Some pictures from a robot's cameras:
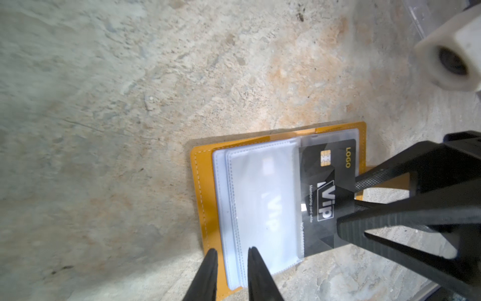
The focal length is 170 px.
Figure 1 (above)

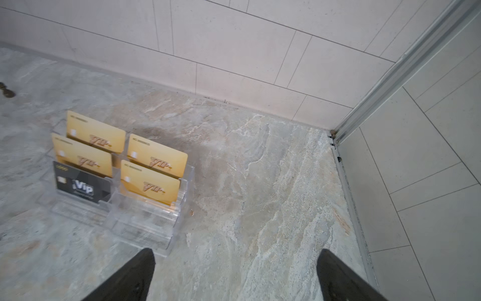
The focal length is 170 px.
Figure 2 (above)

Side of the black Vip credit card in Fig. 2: left.
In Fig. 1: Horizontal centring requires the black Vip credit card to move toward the left.
